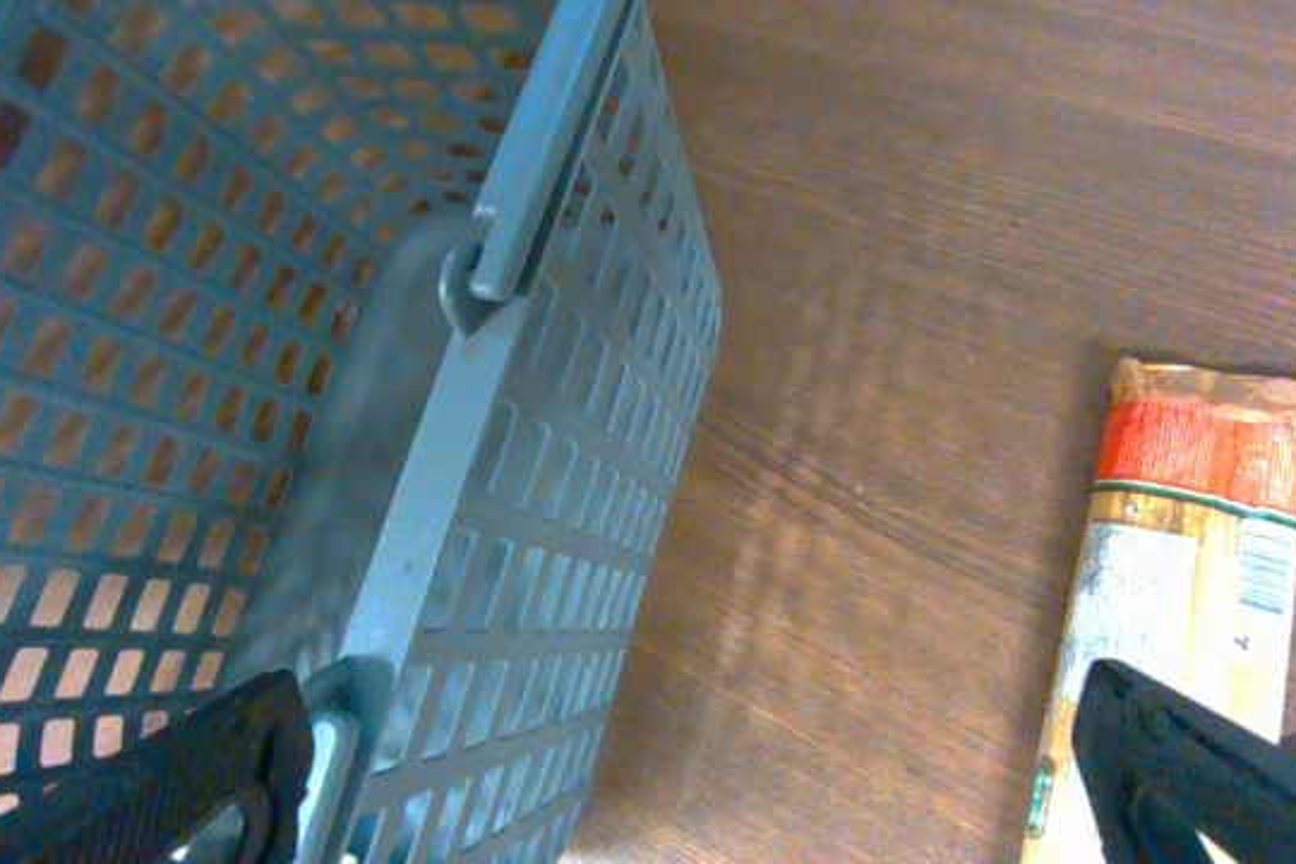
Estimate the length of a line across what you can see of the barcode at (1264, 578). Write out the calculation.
Real span ~ 3.6 cm
Edge pixels: (1259, 608), (1273, 525)
Span in the image = sqrt((1273 - 1259)**2 + (608 - 525)**2) = 84 px
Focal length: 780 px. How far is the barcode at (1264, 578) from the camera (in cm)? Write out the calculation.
Depth = focal length * real span / span in the image = 780 * 3.6 / 84 = 33.4 cm
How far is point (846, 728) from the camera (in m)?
0.386
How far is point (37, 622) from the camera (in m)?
0.348
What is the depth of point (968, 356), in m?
0.419
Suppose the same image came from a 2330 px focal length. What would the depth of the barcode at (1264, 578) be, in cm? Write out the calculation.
Depth = focal length * real span / span in the image = 2330 * 3.6 / 84 = 99.9 cm
